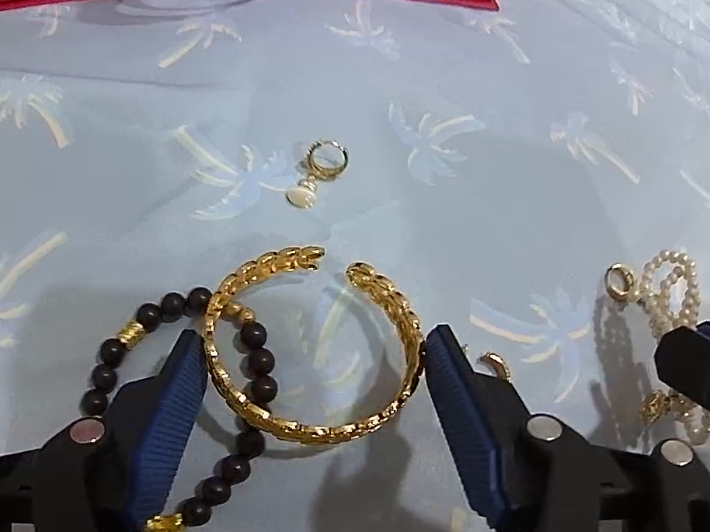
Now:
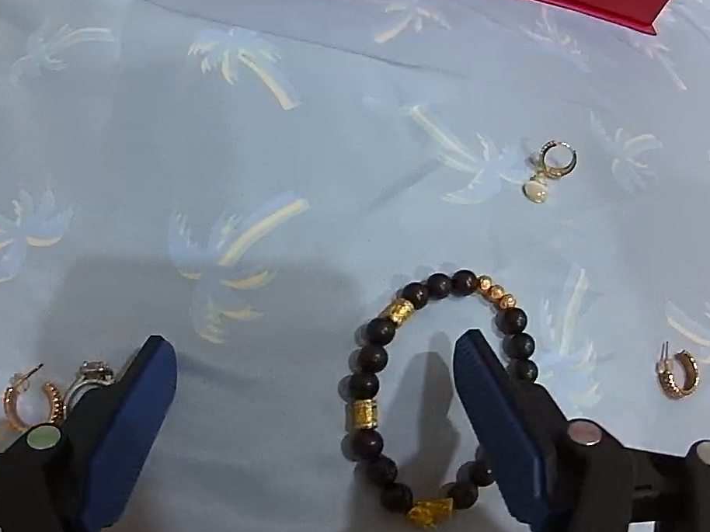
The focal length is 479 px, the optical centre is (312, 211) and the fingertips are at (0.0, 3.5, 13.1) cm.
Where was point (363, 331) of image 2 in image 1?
[101, 350]
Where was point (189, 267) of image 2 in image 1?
out of view
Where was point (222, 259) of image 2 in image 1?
out of view
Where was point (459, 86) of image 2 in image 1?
[238, 98]
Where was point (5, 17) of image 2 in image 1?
out of view
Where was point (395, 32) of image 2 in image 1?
[181, 53]
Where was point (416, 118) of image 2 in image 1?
[180, 139]
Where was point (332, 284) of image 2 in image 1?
[77, 310]
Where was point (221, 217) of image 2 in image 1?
out of view
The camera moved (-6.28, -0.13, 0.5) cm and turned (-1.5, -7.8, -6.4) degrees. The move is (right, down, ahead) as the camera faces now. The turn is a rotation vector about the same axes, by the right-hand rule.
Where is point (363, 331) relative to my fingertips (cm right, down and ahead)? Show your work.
In image 1: (101, 350)
Lens distortion: too large to triangulate
Estimated depth ≈ 13.1 cm
Right of the camera = (x - centre x) · depth / focal length = (363 - 312) · 13.1 / 479 = 1.4 cm
Down from the camera = (y - centre y) · depth / focal length = (331 - 211) · 13.1 / 479 = 3.3 cm
From the fingertips = (right, down, depth) - fingertips = (1.4, 3.3, 13.1) - (0.0, 3.5, 13.1) = (1.4, -0.2, 0.0) cm
Would the fingertips close on that exact spot? yes
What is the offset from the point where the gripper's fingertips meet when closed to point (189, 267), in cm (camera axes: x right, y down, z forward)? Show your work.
In image 1: out of view, so can't triangulate
Estimated depth ≈ 13.8 cm
Right of the camera = (x - centre x) · depth / focal length = (189 - 312) · 13.8 / 479 = -3.5 cm
Down from the camera = (y - centre y) · depth / focal length = (267 - 211) · 13.8 / 479 = 1.6 cm
From the fingertips = (right, down, depth) - fingertips = (-3.5, 1.6, 13.8) - (0.0, 3.5, 13.1) = (-3.5, -1.9, 0.7) cm
Would the fingertips close on that exact spot? maybe
